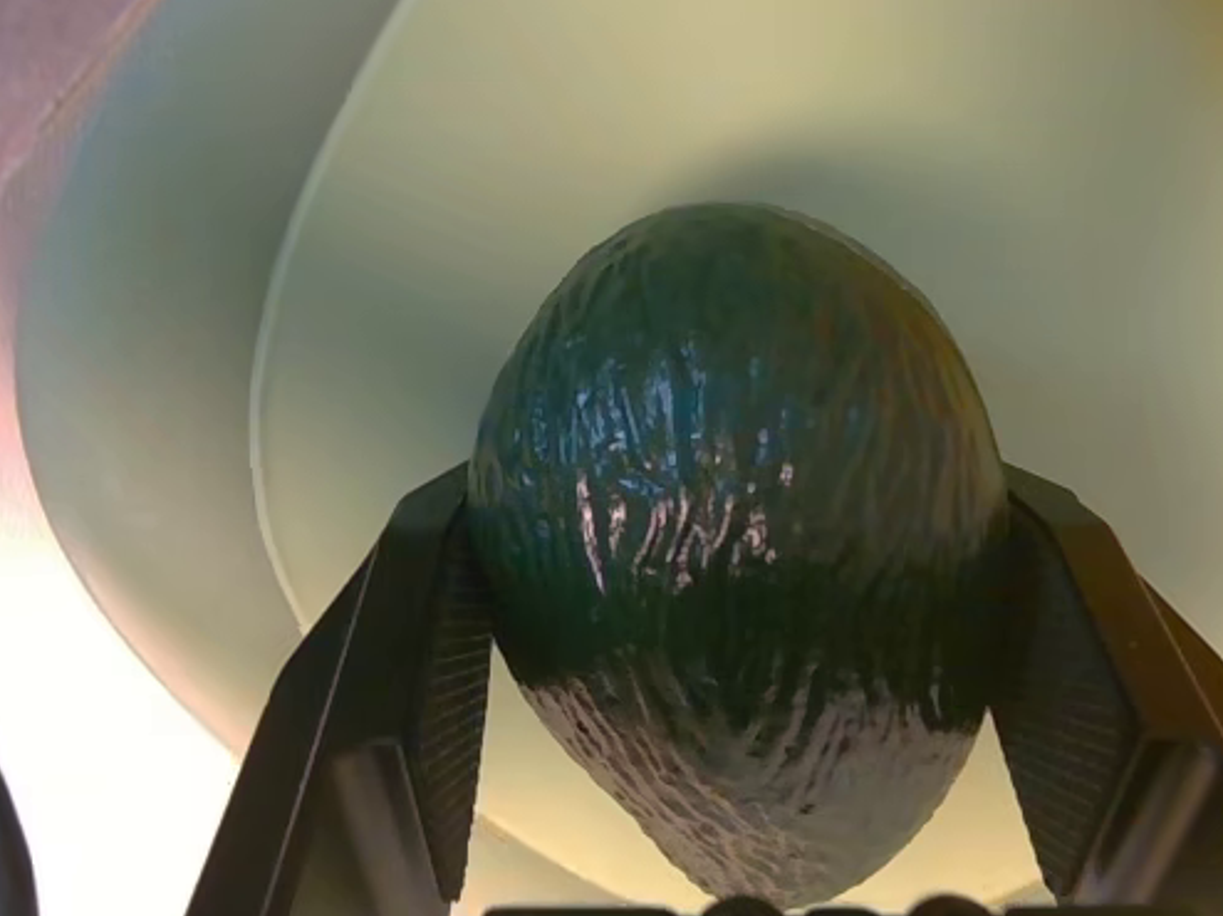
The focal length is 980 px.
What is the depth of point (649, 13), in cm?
12.7
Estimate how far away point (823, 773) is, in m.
0.099
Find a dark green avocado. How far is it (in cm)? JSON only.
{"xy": [741, 496], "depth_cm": 9.1}
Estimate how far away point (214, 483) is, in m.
0.141
